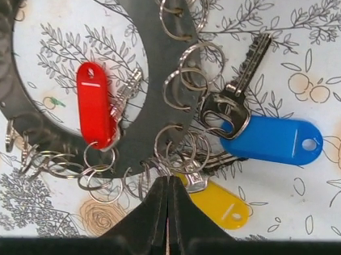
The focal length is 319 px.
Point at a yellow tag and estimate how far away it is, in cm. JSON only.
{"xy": [220, 202], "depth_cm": 18.2}
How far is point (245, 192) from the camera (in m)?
0.175
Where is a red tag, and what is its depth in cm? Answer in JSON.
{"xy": [95, 103], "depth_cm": 17.2}
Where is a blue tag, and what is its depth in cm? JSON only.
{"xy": [272, 140], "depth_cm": 15.3}
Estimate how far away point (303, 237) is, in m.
0.176
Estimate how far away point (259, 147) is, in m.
0.156
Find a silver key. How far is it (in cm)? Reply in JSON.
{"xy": [248, 67], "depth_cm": 14.5}
